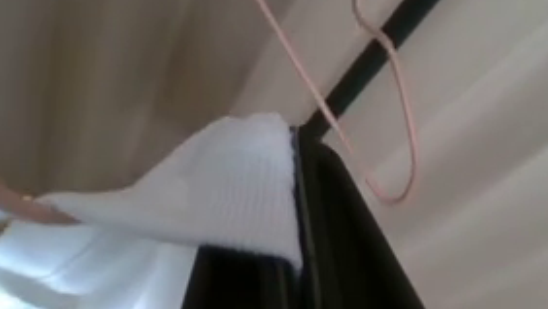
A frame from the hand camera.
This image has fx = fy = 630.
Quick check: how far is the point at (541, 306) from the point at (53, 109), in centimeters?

around 89.8 cm

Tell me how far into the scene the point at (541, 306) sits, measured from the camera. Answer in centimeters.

around 112.8 cm

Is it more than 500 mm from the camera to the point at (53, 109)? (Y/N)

Y

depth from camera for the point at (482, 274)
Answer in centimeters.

around 108.9 cm

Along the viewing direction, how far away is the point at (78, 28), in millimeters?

around 790 mm

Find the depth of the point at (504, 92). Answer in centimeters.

around 76.4 cm

